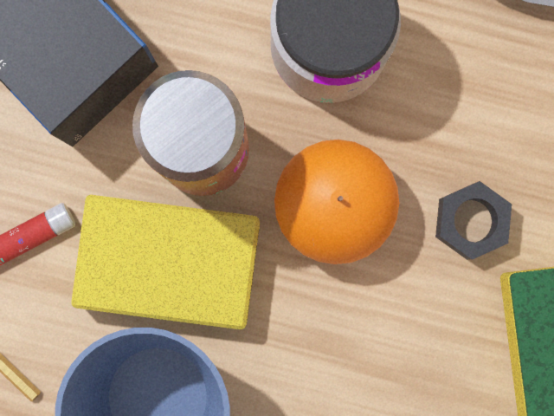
Seen from the camera, the sponge seen at (165, 262) lies at a depth of 68.9 cm.
From the lens, the nut seen at (495, 210) is about 70.1 cm away.
A straight line from the sponge seen at (165, 262) to the can seen at (192, 132) would be 12.2 cm long.
The depth of the spot at (167, 146) is 58.8 cm.
